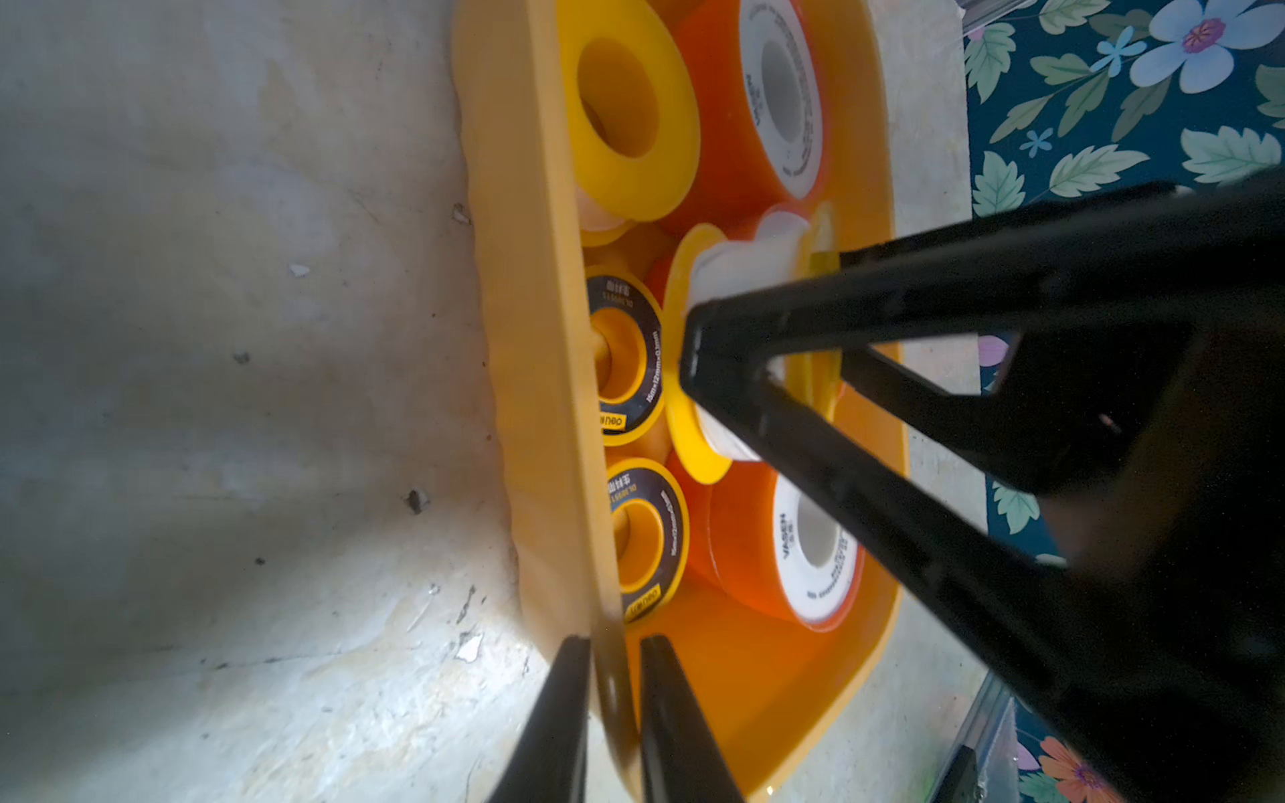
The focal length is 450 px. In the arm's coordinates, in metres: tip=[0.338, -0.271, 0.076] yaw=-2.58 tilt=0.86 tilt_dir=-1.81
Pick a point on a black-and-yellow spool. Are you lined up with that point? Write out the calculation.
Black-and-yellow spool: pixel (622, 302)
Going straight down, the gripper lands at: (499, 589)
Offset right in the picture ≈ 0.020 m
Offset up in the picture ≈ 0.082 m
Picture right, in the arm's axes = (cos(yaw), sin(yaw)) = (cos(-2.58), sin(-2.58)) = (-0.846, -0.533)
Picture up, in the arm's axes = (-sin(yaw), cos(yaw)) = (0.533, -0.846)
Move = offset right · picture right + offset up · picture up = 0.020 · (-0.846, -0.533) + 0.082 · (0.533, -0.846) = (0.027, -0.080) m
New position = tip + move = (0.338, -0.271) + (0.027, -0.080) = (0.365, -0.351) m
Distance to move = √(0.027² + (-0.080)²) = 0.084 m
Lined up (within 0.02 m)? 0.084 ≥ 0.02, so no
